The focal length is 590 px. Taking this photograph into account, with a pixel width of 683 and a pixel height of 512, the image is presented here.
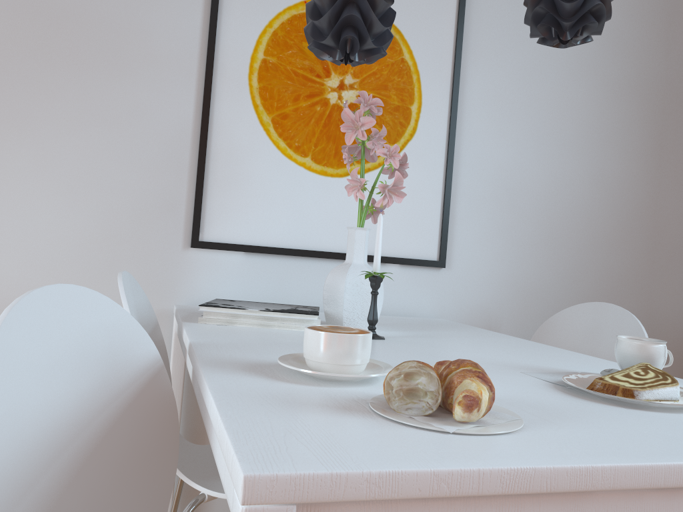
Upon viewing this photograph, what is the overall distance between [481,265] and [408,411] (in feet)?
4.59

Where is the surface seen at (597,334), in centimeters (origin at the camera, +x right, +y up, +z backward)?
(78, -24, -168)

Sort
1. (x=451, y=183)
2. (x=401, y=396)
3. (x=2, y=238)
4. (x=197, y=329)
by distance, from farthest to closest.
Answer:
1. (x=451, y=183)
2. (x=2, y=238)
3. (x=197, y=329)
4. (x=401, y=396)

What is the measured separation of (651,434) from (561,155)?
1.57m

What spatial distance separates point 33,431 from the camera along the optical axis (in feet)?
2.15

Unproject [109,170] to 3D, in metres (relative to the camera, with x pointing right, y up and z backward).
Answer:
(-0.59, 0.22, -1.62)

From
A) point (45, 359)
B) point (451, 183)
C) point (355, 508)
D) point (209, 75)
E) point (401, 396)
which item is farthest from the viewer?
point (451, 183)

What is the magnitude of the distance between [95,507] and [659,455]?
0.64m

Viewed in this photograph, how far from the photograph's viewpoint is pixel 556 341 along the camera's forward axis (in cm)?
179

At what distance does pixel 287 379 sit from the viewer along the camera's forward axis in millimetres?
768

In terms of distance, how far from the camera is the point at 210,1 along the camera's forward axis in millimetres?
1695

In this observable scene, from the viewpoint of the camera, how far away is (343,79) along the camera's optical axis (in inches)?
70.8

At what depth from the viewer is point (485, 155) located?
1.95 m

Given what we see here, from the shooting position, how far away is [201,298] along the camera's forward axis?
169cm

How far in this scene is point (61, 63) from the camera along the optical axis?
1.59 meters

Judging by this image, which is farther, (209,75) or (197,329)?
(209,75)

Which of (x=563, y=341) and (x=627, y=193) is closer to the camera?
(x=563, y=341)

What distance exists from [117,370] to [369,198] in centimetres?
74

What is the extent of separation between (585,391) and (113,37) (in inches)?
57.4

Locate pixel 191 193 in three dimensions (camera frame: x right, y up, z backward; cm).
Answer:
(-38, 16, -168)

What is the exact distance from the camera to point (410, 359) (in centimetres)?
101

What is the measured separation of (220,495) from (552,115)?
161cm

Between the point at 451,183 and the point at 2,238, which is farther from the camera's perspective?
the point at 451,183
